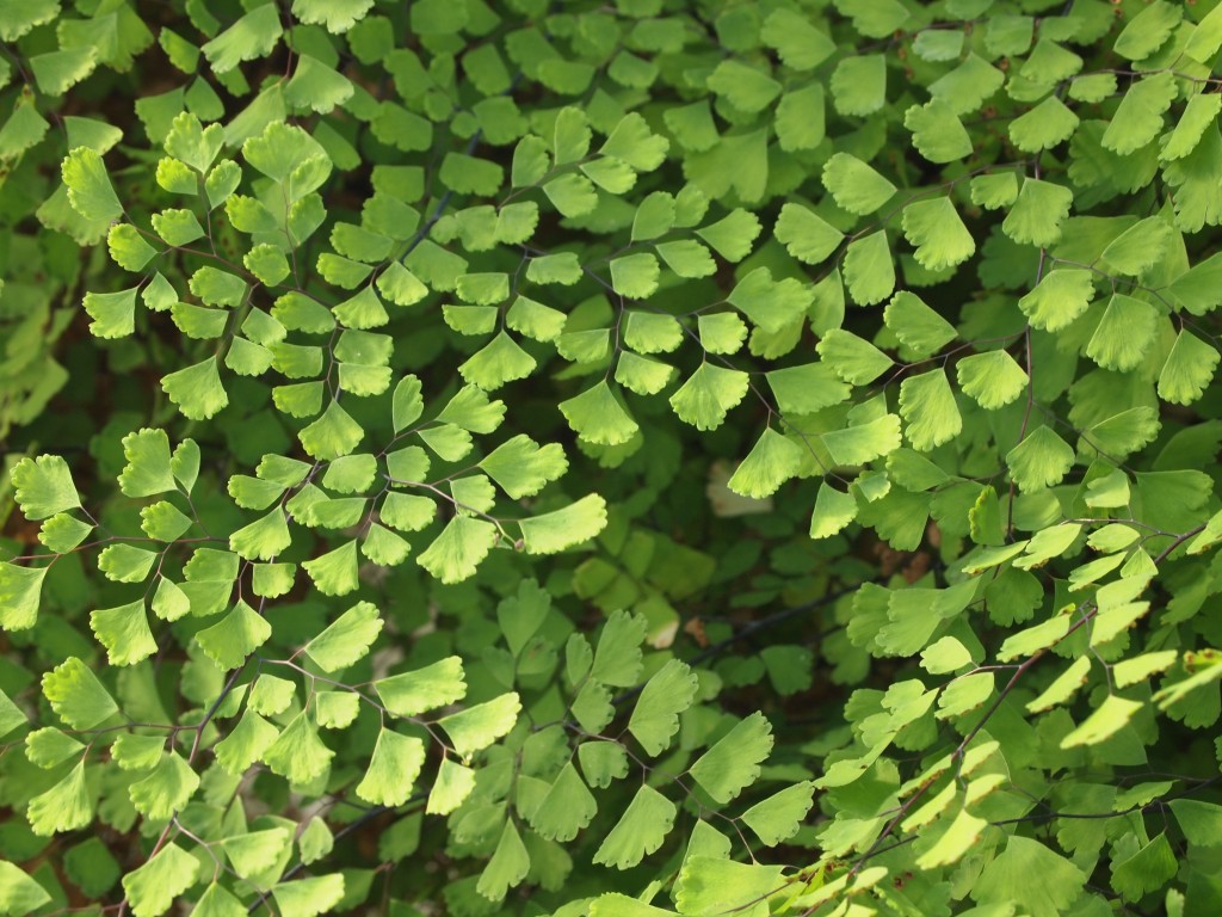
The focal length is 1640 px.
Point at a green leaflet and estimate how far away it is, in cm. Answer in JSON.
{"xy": [734, 759], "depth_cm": 26.4}
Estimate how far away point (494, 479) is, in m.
0.260
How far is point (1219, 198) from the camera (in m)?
0.252
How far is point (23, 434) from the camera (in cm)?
33.2
